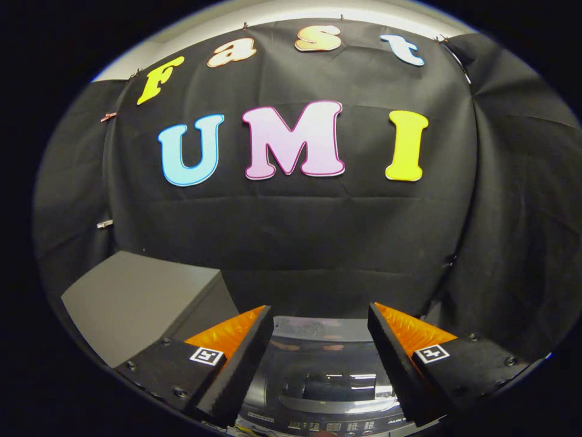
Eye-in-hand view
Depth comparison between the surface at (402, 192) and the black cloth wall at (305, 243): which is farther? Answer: The more distant is the black cloth wall at (305, 243).
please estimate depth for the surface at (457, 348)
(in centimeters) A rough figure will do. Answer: Close to 4 cm.
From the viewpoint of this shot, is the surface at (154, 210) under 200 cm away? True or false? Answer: True.
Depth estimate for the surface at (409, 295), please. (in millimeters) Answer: Looks like 787 mm.
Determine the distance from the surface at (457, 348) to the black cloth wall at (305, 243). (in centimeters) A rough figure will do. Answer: I get 72 cm.
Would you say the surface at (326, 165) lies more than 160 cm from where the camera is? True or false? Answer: False.
